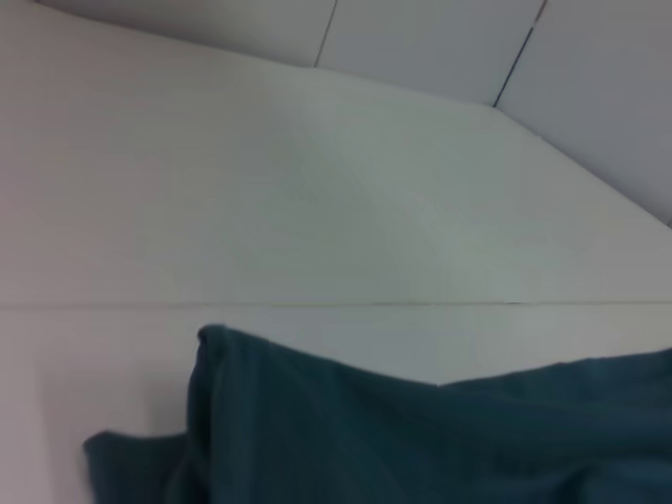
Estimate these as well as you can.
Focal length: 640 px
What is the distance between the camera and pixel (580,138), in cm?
107.1 centimetres
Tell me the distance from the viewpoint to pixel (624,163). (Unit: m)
1.007 metres
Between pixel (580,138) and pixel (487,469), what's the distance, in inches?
33.4 inches
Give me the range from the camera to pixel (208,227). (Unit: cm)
48.9 centimetres
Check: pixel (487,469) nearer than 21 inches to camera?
Yep
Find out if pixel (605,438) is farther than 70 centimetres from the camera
Nope
